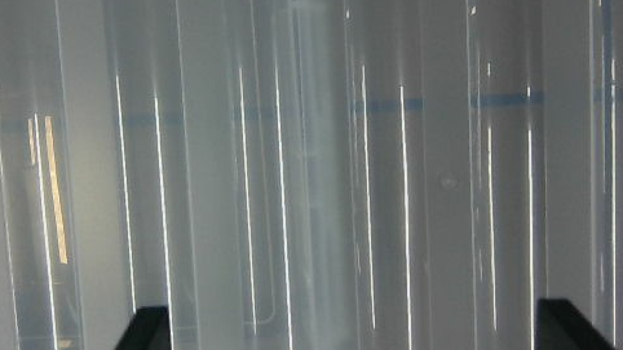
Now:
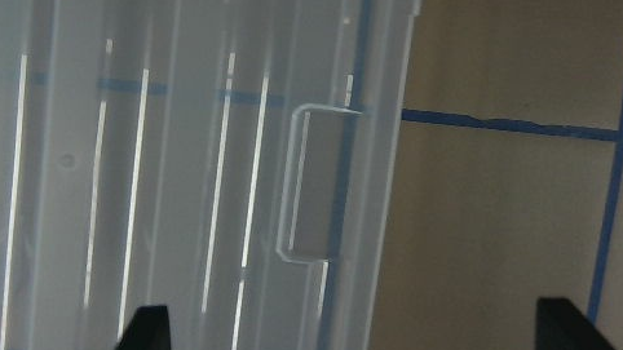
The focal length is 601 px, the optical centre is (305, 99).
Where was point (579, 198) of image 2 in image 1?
out of view
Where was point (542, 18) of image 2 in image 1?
out of view
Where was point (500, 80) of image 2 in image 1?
out of view
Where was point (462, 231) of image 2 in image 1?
out of view
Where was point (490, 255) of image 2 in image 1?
out of view
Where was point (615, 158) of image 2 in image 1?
out of view
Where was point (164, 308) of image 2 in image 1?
on the gripper
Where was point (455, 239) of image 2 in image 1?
out of view
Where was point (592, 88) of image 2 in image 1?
out of view
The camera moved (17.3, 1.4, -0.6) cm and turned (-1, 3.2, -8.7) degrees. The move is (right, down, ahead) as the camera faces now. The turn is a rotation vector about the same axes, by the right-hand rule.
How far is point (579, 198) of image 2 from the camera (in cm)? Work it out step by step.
In image 1: out of view, so can't triangulate
Depth by eye ≈ 51.9 cm
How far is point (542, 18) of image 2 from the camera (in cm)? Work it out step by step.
In image 1: out of view, so can't triangulate
Depth by eye ≈ 50.1 cm
